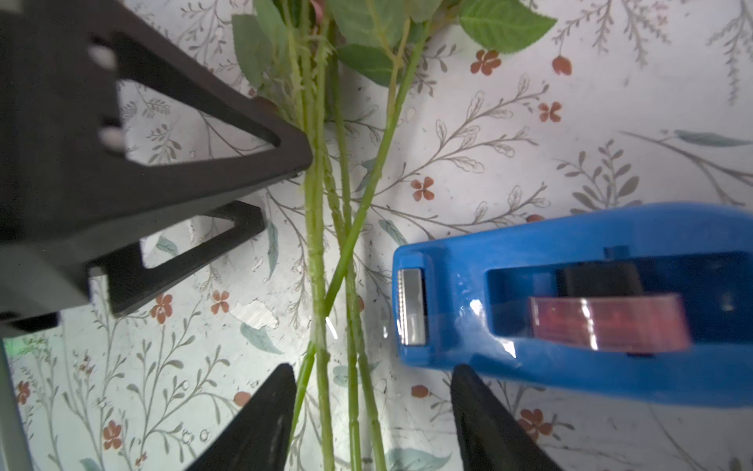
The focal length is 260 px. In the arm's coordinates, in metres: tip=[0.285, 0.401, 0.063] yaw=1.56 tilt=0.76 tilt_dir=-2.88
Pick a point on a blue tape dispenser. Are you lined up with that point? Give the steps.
Blue tape dispenser: pixel (605, 301)
Going straight down, the gripper lands at: (395, 359)
Gap right in the picture ~ 0.069 m
Gap up in the picture ~ 0.026 m
Picture right, in the arm's axes = (cos(yaw), sin(yaw)) = (cos(1.56), sin(1.56)) = (0.011, 1.000)
Picture up, in the arm's axes = (-sin(yaw), cos(yaw)) = (-1.000, 0.011)
Move = gap right * picture right + gap up * picture up = 0.069 * (0.011, 1.000) + 0.026 * (-1.000, 0.011) = (-0.025, 0.069) m
Goal = tip + move = (0.285, 0.401) + (-0.025, 0.069) = (0.260, 0.470) m
Length of the move = sqrt((-0.025)**2 + 0.069**2) = 0.073 m
Lined up (within 0.02 m)? 0.073 >= 0.02, so no
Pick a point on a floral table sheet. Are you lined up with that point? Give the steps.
Floral table sheet: pixel (608, 118)
Going straight down, the gripper lands at: (395, 359)
Gap right in the picture ~ 0.111 m
Gap up in the picture ~ 0.110 m
Picture right, in the arm's axes = (cos(yaw), sin(yaw)) = (cos(1.56), sin(1.56)) = (0.011, 1.000)
Picture up, in the arm's axes = (-sin(yaw), cos(yaw)) = (-1.000, 0.011)
Move = gap right * picture right + gap up * picture up = 0.111 * (0.011, 1.000) + 0.110 * (-1.000, 0.011) = (-0.109, 0.112) m
Goal = tip + move = (0.285, 0.401) + (-0.109, 0.112) = (0.176, 0.513) m
Length of the move = sqrt((-0.109)**2 + 0.112**2) = 0.156 m
Lined up (within 0.02 m)? 0.156 >= 0.02, so no
